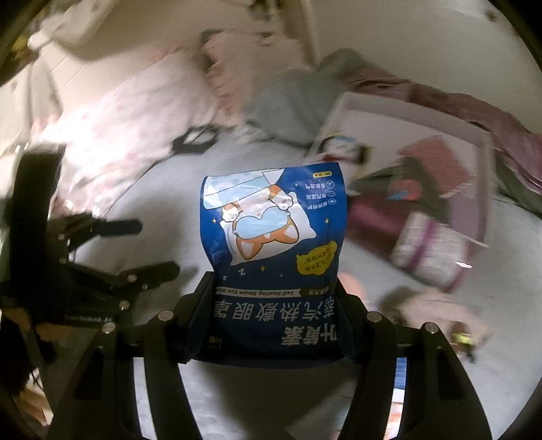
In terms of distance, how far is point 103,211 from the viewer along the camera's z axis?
355 mm

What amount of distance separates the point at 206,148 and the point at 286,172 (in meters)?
0.439

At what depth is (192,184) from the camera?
1.208ft

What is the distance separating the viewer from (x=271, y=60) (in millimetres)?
731

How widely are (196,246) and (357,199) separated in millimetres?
190

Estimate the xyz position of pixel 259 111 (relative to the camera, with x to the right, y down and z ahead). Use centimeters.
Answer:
(-2.1, -25.3, 42.6)

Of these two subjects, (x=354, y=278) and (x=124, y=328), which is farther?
(x=354, y=278)

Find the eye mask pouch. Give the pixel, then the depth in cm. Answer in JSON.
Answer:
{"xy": [274, 257], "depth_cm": 11.6}

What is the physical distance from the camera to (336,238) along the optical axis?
0.115 metres

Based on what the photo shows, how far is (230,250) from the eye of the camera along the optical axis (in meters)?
0.121

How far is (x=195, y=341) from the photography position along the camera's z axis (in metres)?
0.075

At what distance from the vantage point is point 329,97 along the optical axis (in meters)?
0.341

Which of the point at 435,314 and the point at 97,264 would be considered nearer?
the point at 435,314

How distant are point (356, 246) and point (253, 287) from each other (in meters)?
0.139

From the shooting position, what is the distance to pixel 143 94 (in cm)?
43.9

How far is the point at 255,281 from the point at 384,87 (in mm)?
702

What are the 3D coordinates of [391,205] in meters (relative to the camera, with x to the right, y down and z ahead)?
(0.113, -0.016, 0.169)

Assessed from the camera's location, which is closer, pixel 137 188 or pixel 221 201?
pixel 221 201
